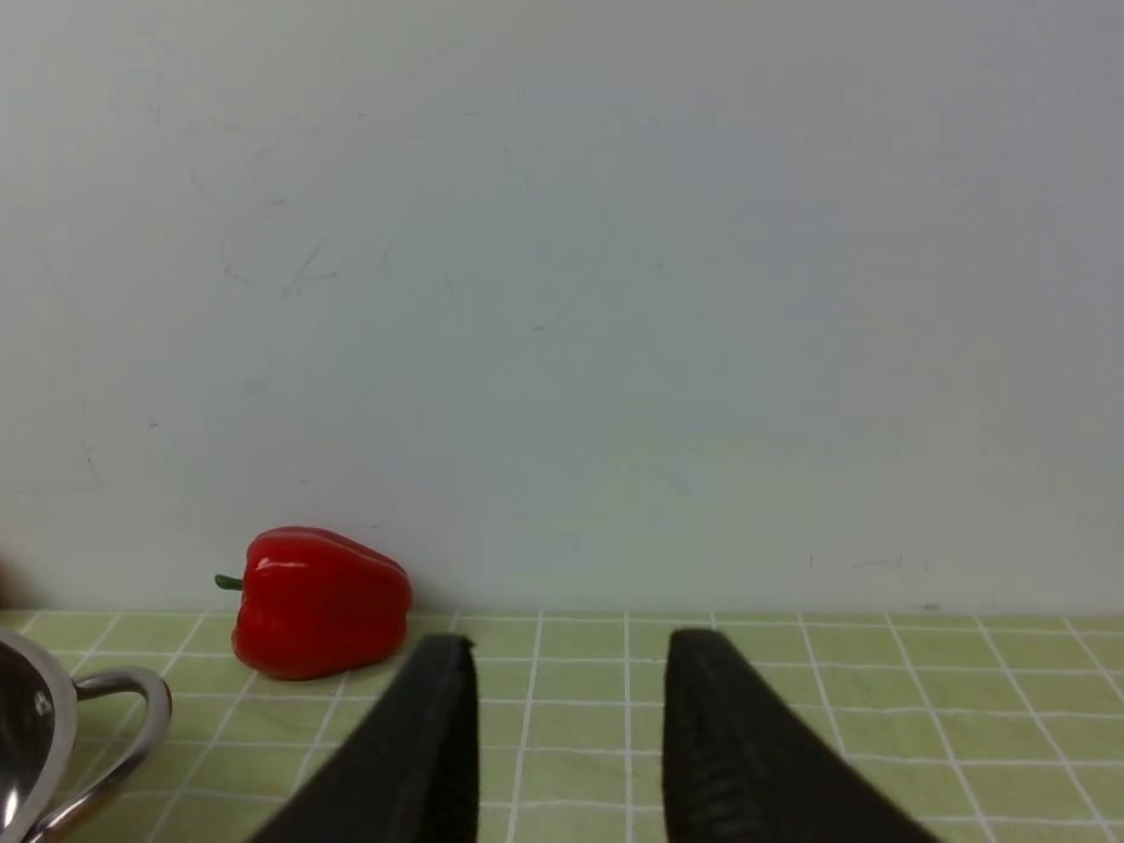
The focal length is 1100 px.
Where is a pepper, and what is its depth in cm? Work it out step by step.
Location: (327, 592)
Endpoints: (236, 618), (406, 575)
Size in the image = √((406 − 236)² + (618 − 575)²) = 175 px
Real size ≈ 9.0 cm
Depth = focal length × real size ÷ size in the image = 1100 × 9.0 ÷ 175 = 56.6 cm
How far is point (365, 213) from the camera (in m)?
0.557
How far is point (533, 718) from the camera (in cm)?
53.0
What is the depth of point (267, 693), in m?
0.557
